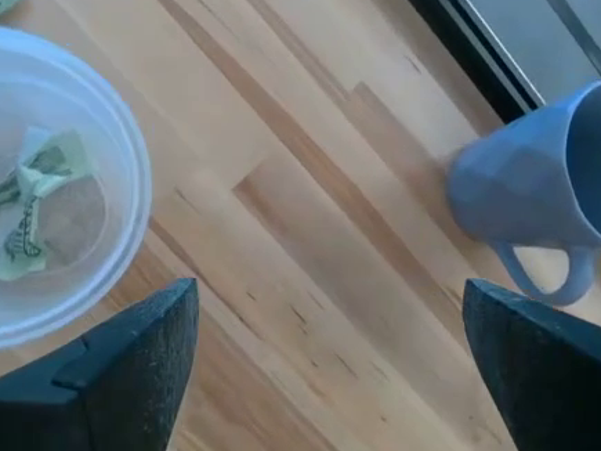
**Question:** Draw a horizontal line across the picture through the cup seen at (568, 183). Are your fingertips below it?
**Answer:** yes

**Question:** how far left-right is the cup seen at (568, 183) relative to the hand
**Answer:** right by 0.117 metres

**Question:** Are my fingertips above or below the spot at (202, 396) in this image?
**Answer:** above

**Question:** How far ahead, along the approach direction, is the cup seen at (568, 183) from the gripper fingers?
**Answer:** 0.106 metres

